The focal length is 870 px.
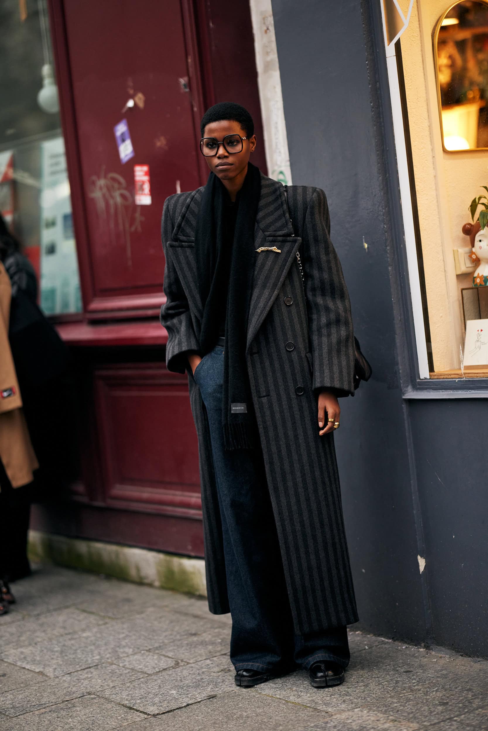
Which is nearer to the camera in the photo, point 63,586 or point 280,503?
point 280,503

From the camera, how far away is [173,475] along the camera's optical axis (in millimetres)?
4770

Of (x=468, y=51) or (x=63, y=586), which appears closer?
(x=468, y=51)

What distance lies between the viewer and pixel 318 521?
314 centimetres

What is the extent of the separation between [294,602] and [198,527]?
5.05 feet

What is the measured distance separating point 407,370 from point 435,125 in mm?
975

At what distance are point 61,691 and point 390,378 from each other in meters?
1.78

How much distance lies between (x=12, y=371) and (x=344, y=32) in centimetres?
240

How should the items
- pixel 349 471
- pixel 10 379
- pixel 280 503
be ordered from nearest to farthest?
pixel 280 503, pixel 349 471, pixel 10 379

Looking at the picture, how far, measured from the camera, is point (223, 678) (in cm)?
336

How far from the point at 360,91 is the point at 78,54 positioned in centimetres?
214

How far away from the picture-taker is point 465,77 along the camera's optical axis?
11.0 ft

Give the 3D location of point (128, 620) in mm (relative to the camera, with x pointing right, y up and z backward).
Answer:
(-560, -1245, -4242)

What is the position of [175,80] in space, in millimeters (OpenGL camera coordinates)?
(-346, 1434, -4387)

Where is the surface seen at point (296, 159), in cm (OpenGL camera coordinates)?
(23, 89, -376)

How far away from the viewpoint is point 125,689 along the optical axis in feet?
11.0

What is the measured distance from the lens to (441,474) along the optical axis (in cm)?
335

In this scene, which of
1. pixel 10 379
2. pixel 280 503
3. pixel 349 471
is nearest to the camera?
pixel 280 503

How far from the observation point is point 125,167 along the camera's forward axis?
4758mm

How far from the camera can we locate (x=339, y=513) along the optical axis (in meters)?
3.20

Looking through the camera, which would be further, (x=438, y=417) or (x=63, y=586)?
(x=63, y=586)

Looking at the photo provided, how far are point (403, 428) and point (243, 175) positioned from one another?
1167mm

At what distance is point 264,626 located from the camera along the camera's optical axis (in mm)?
3225
